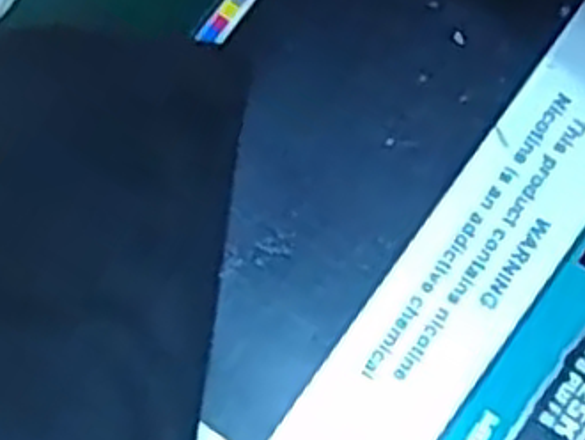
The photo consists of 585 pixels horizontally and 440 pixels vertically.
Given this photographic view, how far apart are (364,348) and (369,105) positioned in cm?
7.8

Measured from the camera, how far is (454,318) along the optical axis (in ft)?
1.197

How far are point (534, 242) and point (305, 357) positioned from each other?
8.1 centimetres

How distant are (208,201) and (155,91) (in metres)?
0.042

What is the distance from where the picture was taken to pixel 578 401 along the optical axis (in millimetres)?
364

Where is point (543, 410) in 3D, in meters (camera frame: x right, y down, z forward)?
(0.078, 0.059, 0.363)

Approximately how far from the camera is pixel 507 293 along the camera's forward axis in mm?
367

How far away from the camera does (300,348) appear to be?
1.180ft

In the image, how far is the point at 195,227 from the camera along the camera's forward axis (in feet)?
1.191

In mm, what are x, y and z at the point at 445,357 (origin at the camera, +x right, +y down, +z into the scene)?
(48, 43, 363)

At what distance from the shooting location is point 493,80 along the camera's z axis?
1.231 feet

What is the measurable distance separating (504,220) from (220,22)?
11.2cm

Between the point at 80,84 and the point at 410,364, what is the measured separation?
5.50 inches

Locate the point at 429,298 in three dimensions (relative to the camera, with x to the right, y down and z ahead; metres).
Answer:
(0.043, 0.025, 0.365)

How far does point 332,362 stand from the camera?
1.181ft

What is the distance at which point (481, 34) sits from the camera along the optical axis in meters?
0.377

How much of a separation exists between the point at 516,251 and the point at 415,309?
1.47 inches

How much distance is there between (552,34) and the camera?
0.379 m
